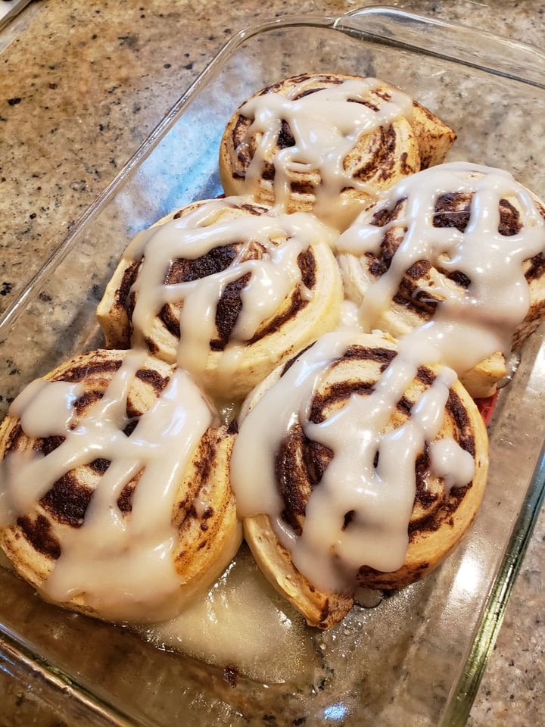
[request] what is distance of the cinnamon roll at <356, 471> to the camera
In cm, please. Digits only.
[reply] 31.3
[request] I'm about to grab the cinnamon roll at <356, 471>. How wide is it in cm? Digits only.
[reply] 9.8
